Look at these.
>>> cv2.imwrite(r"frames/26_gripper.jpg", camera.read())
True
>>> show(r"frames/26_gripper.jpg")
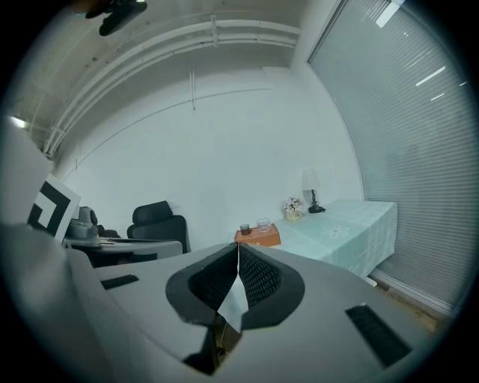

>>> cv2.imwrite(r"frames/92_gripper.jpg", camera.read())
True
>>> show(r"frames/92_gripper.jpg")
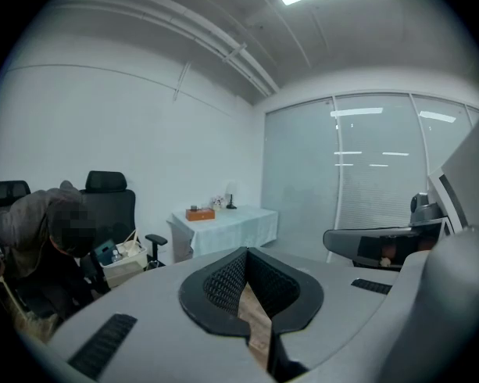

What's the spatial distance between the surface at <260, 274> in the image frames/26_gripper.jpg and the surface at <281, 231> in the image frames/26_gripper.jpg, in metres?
0.705

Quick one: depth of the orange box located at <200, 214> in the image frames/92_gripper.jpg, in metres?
1.018

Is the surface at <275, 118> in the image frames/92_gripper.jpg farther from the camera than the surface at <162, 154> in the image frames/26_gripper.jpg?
Yes

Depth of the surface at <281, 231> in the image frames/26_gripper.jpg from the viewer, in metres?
0.696

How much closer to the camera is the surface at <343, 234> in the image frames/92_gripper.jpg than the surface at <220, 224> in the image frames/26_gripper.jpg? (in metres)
0.810

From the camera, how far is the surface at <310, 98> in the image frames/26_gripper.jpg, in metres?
1.018

